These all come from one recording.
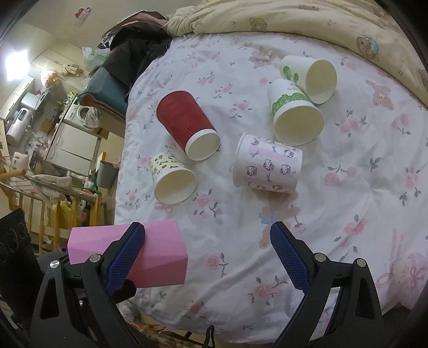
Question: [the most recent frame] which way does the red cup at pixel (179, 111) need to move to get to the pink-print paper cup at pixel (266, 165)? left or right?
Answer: Right.

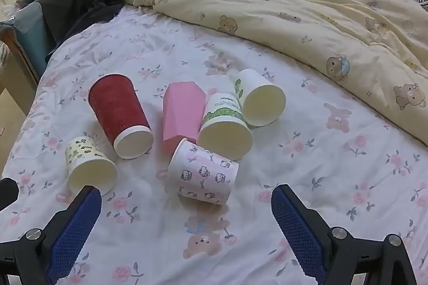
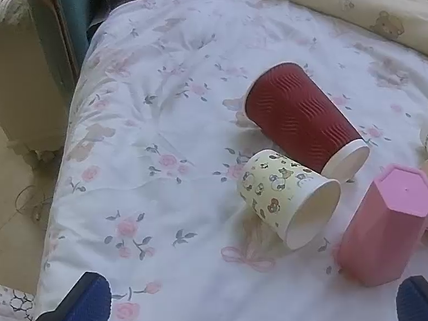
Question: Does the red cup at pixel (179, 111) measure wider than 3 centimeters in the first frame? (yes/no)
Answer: Yes.

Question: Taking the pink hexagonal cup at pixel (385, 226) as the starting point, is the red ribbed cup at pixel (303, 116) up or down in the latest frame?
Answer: Up.

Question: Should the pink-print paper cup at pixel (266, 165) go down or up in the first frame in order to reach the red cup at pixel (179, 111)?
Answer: Up.

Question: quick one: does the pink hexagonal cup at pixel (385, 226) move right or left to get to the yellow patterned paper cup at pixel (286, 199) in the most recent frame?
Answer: Left.

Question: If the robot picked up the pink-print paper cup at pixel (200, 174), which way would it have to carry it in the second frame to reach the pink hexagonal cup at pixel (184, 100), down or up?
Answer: Up.

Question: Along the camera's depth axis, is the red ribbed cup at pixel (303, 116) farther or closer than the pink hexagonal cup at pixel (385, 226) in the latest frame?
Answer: Farther.

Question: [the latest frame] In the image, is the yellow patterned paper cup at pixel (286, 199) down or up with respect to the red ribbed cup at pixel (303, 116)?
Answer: Down.

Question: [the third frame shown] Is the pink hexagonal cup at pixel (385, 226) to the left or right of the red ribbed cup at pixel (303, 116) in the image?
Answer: Right.

